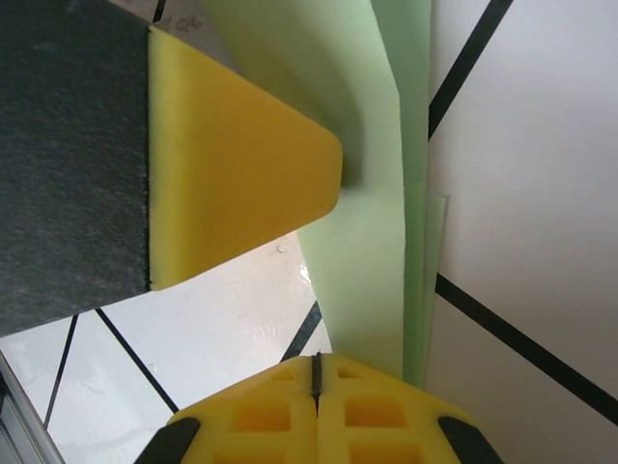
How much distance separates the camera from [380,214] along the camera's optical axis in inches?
3.27

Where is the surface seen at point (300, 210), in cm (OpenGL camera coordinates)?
(-0.1, 0.5, -6.8)

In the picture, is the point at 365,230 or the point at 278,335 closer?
the point at 365,230

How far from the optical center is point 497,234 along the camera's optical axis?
0.254 feet

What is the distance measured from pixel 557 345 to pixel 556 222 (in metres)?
0.02

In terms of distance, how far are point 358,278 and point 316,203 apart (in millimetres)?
26

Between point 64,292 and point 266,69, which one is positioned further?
point 266,69

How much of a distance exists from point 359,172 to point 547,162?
36mm

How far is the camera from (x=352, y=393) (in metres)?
0.07

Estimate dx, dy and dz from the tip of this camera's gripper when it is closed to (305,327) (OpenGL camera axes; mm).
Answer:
(-3, 9, -13)

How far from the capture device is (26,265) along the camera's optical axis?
5.0 centimetres

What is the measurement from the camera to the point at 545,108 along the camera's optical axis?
0.232ft

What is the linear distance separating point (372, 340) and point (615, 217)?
0.175 ft

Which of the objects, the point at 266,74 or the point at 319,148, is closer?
the point at 319,148

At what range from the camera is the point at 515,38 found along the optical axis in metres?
0.07

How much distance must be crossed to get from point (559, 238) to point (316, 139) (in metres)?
0.05

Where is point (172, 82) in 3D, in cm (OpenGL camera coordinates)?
(-1.8, 2.0, -4.9)

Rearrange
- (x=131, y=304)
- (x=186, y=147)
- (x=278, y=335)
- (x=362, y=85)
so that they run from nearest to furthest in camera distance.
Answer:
(x=186, y=147) → (x=362, y=85) → (x=278, y=335) → (x=131, y=304)

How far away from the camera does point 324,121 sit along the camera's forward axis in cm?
8.7

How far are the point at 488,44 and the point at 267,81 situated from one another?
5.2 cm

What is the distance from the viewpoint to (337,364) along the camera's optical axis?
0.08m

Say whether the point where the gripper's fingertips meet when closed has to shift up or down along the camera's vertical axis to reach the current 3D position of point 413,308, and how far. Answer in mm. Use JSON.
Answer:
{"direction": "up", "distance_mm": 18}

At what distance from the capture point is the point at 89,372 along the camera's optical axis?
176mm

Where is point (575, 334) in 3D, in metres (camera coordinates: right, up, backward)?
(0.051, -0.019, -0.072)

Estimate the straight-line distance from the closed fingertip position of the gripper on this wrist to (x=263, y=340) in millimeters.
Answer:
27

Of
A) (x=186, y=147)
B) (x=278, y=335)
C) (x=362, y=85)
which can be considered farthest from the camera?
(x=278, y=335)

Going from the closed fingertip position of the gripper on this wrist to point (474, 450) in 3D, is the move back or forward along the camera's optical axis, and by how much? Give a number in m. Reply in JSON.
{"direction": "back", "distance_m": 0.039}
